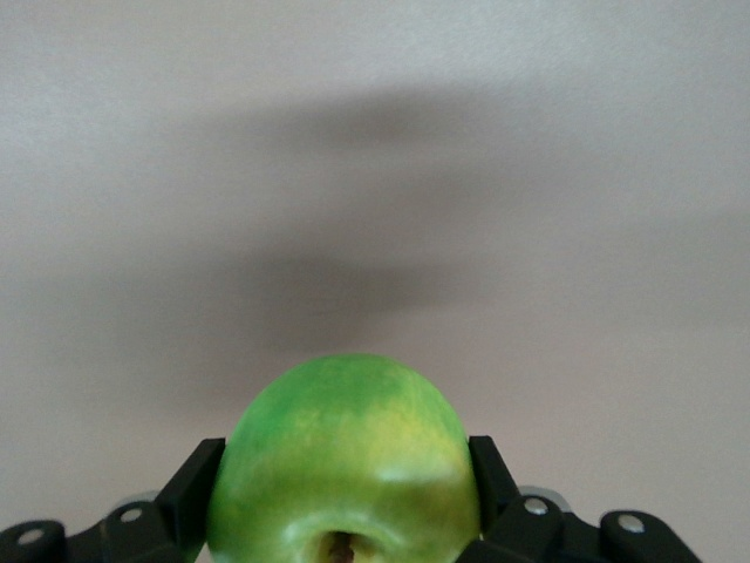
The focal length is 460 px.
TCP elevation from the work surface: 17.4 cm
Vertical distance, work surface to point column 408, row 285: 0.0 cm
